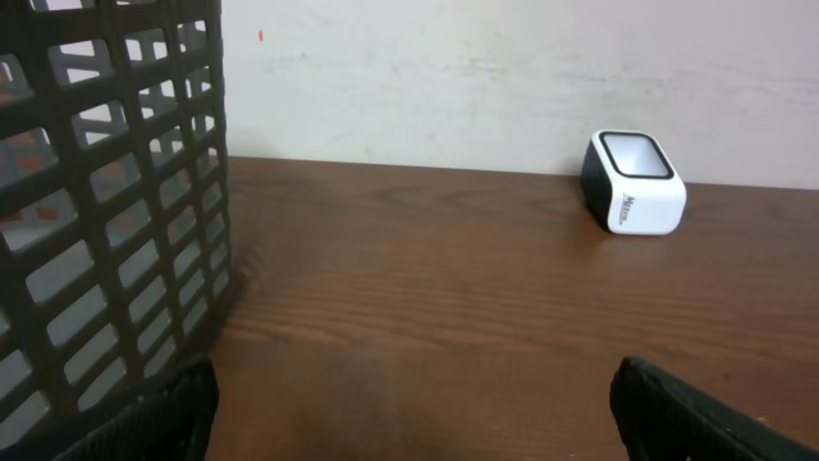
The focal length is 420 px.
the scanner real width:
116 mm
